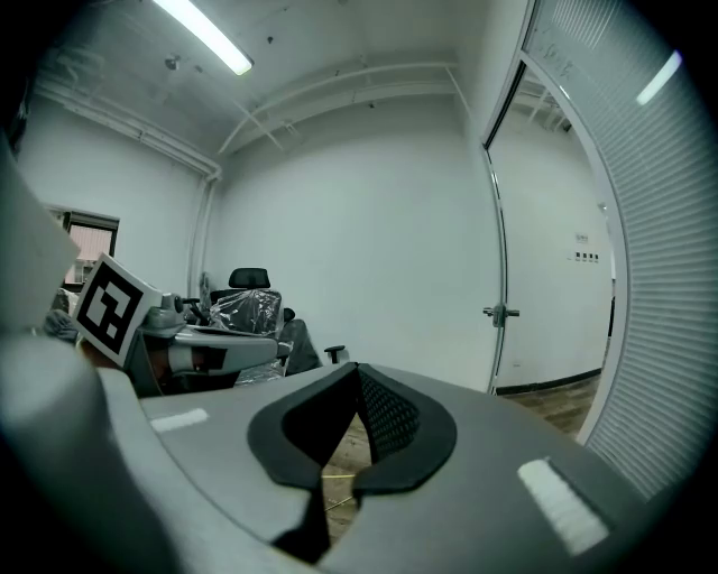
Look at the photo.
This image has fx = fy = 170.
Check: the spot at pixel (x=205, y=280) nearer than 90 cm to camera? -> No
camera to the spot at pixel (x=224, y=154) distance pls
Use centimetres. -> Roughly 188.3 cm.
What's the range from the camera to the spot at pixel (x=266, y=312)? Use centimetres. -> 116.9 cm from the camera.
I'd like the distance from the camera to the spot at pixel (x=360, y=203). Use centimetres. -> 152.6 cm from the camera.
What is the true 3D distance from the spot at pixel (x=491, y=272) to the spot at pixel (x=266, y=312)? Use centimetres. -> I get 179.1 cm.
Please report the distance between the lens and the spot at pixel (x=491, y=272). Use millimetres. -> That's 1168 mm.
